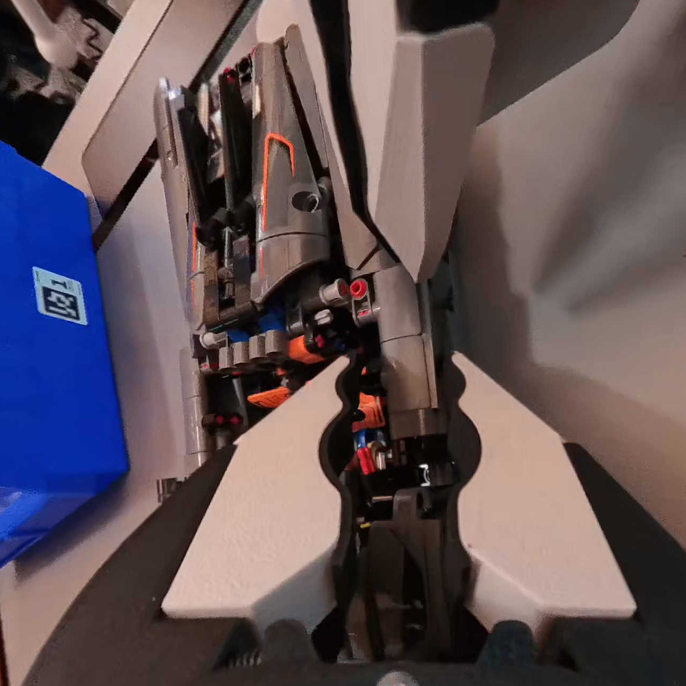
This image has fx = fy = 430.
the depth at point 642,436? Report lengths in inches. 5.0 inches.
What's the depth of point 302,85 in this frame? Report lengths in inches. 6.8 inches.
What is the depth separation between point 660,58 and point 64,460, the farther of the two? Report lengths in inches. 4.6 inches.
